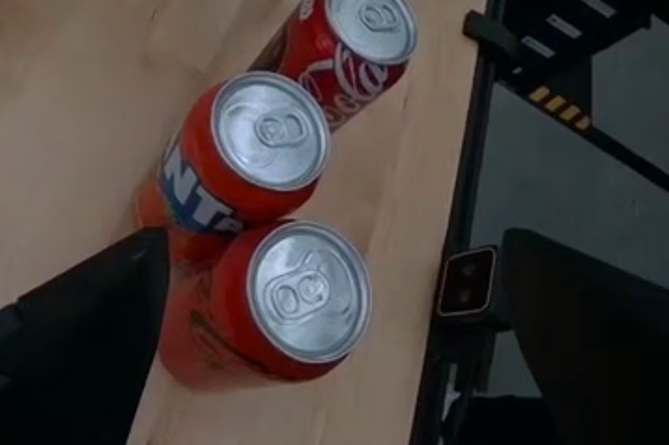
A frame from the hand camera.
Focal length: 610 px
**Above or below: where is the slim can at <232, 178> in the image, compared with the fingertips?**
In the image, the slim can at <232, 178> is above the fingertips.

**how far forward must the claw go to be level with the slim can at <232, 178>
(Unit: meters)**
Something like 0.126 m.

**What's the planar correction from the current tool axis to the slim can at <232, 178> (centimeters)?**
The gripper should go 3.1 cm to the left and 3.6 cm down.

